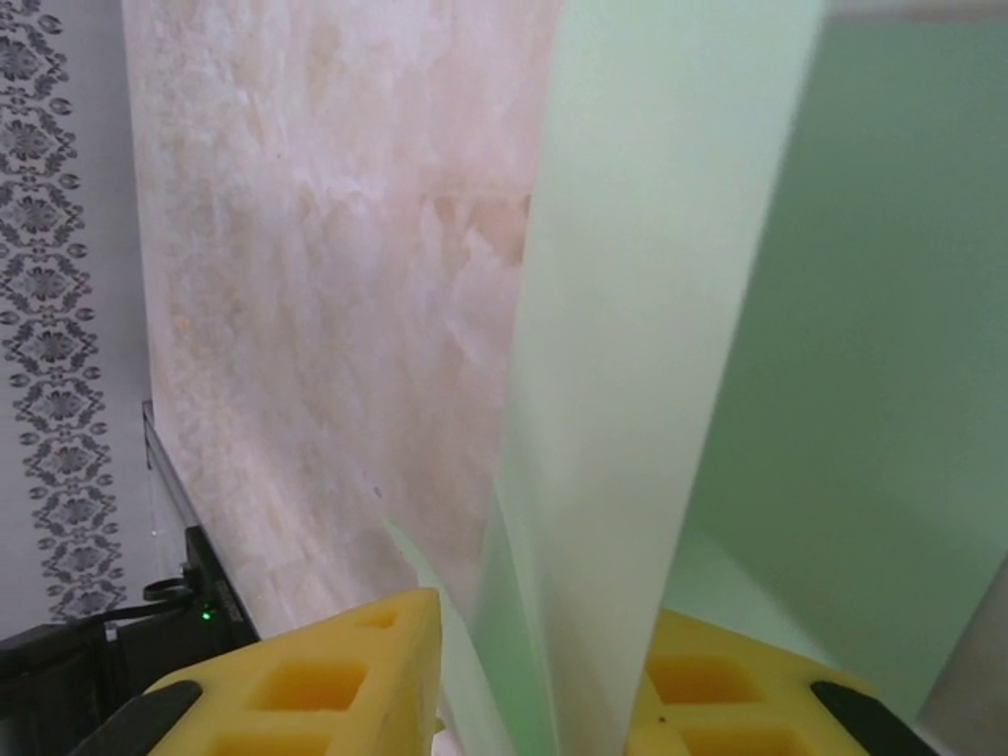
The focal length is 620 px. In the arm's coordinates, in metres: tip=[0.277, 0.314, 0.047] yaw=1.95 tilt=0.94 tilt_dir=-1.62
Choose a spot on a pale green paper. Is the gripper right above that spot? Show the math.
Pale green paper: pixel (673, 95)
Going straight down, the gripper lands at: (658, 559)
Gap right in the picture ≈ 0.004 m
Gap up in the picture ≈ 0.081 m
Picture right, in the arm's axes = (cos(yaw), sin(yaw)) = (cos(1.95), sin(1.95)) = (-0.370, 0.929)
Picture up, in the arm's axes = (-sin(yaw), cos(yaw)) = (-0.929, -0.370)
Move = gap right · picture right + gap up · picture up = 0.004 · (-0.370, 0.929) + 0.081 · (-0.929, -0.370) = (-0.077, -0.026) m
Target = tip + move = (0.277, 0.314) + (-0.077, -0.026) = (0.200, 0.288) m
Distance to move = √((-0.077)² + (-0.026)²) = 0.081 m
Lined up (within 0.02 m)? 0.081 ≥ 0.02, so no
